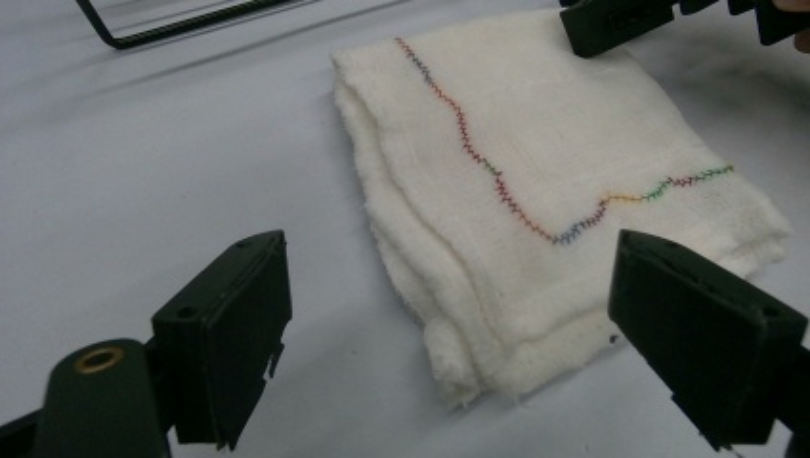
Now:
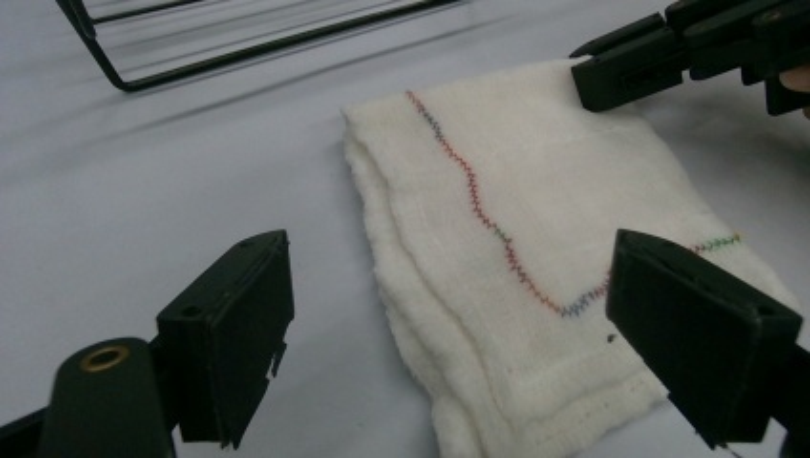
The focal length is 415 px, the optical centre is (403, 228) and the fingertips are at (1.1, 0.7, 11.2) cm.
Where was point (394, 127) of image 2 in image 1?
[383, 71]
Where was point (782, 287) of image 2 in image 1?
[775, 211]
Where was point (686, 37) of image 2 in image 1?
out of view
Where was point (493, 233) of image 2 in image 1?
[484, 167]
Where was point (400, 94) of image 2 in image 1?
[389, 40]
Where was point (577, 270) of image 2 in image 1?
[568, 200]
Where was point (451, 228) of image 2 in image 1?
[441, 163]
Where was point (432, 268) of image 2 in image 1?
[423, 200]
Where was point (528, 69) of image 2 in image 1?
[518, 17]
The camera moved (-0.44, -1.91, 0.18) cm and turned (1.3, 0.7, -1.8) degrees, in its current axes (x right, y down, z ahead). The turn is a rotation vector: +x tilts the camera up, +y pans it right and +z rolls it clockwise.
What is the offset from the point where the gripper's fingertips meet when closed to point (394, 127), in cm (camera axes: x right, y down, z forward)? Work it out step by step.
In image 1: (383, 71)
Lens distortion: small
Without the rotation = (383, 71) rotated by (-1.3, -0.7, 1.8) degrees = (383, 81)
Disparity in y = 81 - 127 = -46 px
Pixels from centre = 81 - 228 = -147 px
Depth = (focal length · move down - pixels from centre · move ahead) / disparity = (415 · (-1.91) - (-147) · 0.18) / (-46) = (-792.65 - (-26.46)) / (-46) = -766.19 / (-46) = 16.7 cm
Right of the camera = (x - centre x) · depth / focal length = (394 - 403) · 16.7 / 415 = -0.4 cm
Down from the camera = (y - centre y) · depth / focal length = (127 - 228) · 16.7 / 415 = -4.1 cm
From the fingertips = (right, down, depth) - fingertips = (-0.4, -4.1, 16.7) - (1.1, 0.7, 11.2) = (-1.5, -4.8, 5.5) cm
Between the fingers? no
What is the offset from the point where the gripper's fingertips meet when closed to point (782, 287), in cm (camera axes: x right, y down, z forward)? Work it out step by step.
In image 1: (775, 211)
Lens distortion: small
Without the rotation = (775, 211) rotated by (-1.3, -0.7, 1.8) degrees = (766, 232)
Disparity in y = 232 - 287 = -55 px
Pixels from centre = 232 - 228 = 4 px
Depth = (focal length · move down - pixels from centre · move ahead) / disparity = (415 · (-1.91) - 4 · 0.18) / (-55) = (-792.65 - 0.72) / (-55) = -793.37 / (-55) = 14.4 cm
Right of the camera ≈ 13.3 cm
Down from the camera ≈ 2.1 cm
From the fingertips = (right, down, depth) - fingertips = (13.3, 2.1, 14.4) - (1.1, 0.7, 11.2) = (12.2, 1.4, 3.2) cm
Between the fingers? no
